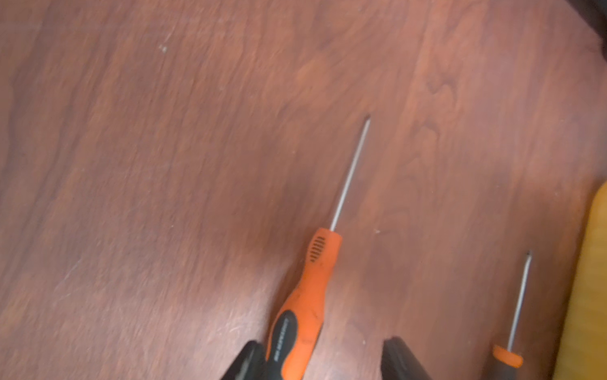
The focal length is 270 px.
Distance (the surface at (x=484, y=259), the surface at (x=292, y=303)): 15 cm
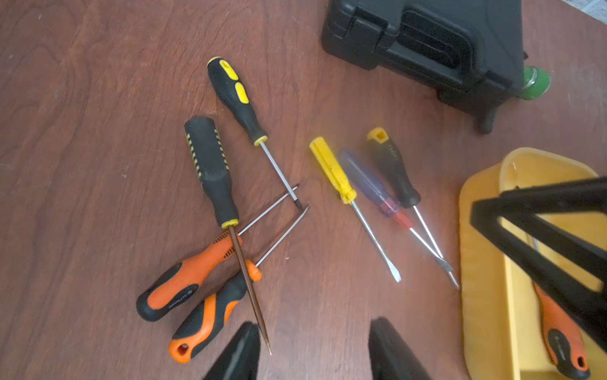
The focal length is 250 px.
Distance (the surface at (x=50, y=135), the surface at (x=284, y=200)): 20 cm
